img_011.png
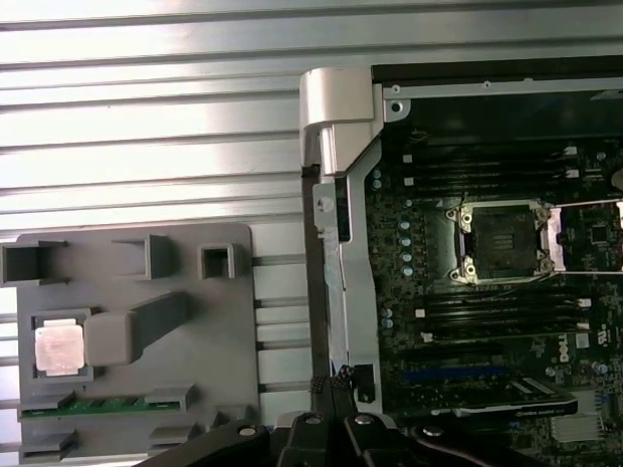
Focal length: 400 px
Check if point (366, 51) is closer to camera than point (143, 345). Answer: No
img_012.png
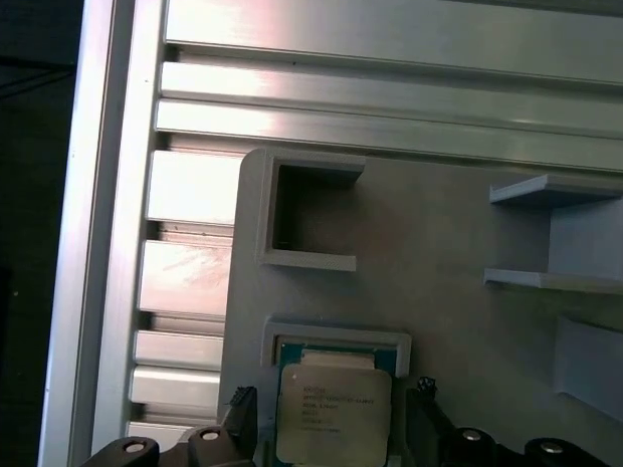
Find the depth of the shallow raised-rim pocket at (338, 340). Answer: Roughly 155 millimetres
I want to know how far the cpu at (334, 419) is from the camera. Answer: Roughly 151 millimetres
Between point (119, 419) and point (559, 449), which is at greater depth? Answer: Point (119, 419)
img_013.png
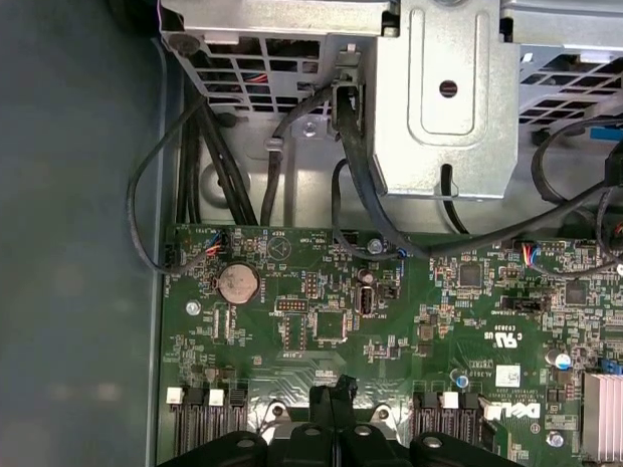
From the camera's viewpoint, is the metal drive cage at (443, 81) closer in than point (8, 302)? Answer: No
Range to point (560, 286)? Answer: Roughly 215 millimetres
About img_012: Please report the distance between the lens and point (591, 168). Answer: Roughly 179 millimetres
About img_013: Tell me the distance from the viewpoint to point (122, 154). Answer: Roughly 163 millimetres
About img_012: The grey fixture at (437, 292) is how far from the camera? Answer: Roughly 169 millimetres
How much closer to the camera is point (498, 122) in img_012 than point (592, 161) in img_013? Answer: 53 millimetres
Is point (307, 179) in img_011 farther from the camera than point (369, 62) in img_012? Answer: Yes
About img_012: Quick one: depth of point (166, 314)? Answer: Roughly 174 millimetres
